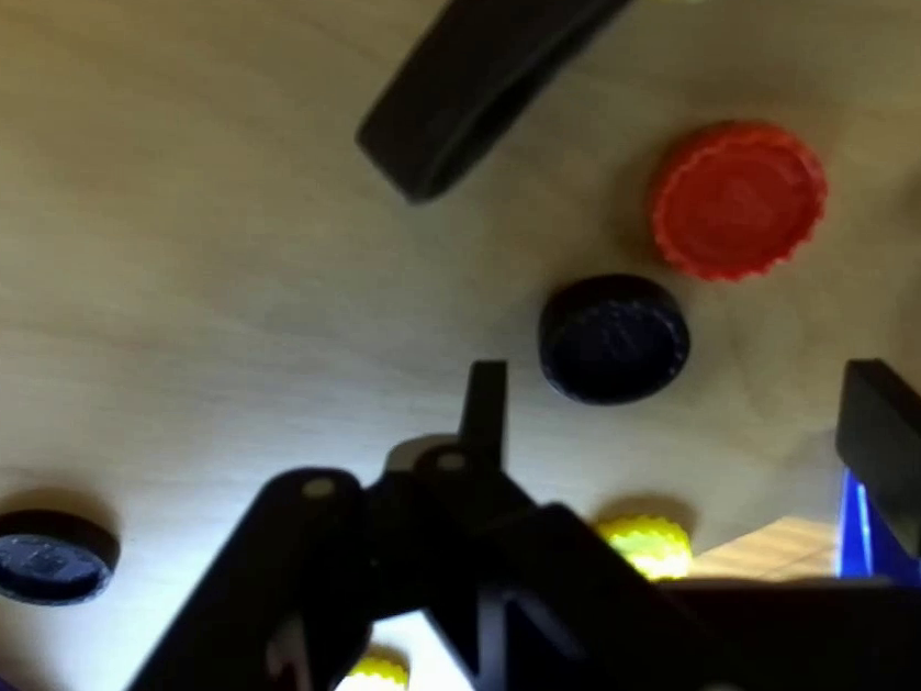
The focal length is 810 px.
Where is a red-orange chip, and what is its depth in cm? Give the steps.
Position in the image: (739, 201)
Opposite edges: (647, 201), (824, 201)
Span in pixels = 824 − 647 = 177 px
Real span ≈ 3.3 cm
Distance = focal length × real span / span in pixels = 810 × 3.3 / 177 = 15.1 cm
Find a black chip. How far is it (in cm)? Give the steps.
Position in the image: (614, 340)
Opposite edges: (539, 339), (689, 339)
Span in pixels = 689 − 539 = 150 px
Real span ≈ 3.0 cm
Distance = focal length × real span / span in pixels = 810 × 3.0 / 150 = 16.2 cm
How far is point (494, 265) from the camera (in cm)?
15.7
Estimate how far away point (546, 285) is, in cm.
16.1
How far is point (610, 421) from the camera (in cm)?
18.9
